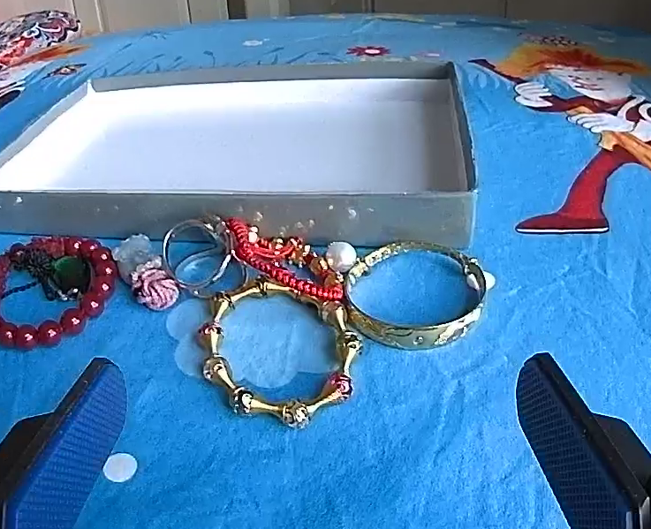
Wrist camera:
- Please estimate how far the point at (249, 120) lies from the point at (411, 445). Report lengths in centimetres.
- It comes to 26.4 centimetres.
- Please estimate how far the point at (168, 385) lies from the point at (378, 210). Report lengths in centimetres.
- It comes to 11.8 centimetres.
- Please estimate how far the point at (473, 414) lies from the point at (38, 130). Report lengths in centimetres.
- It comes to 34.0 centimetres.
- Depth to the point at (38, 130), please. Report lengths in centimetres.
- 34.6 centimetres from the camera.
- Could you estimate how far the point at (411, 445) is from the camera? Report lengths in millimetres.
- About 177 millimetres from the camera.
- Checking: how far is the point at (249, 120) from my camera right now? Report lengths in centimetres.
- 36.9 centimetres.
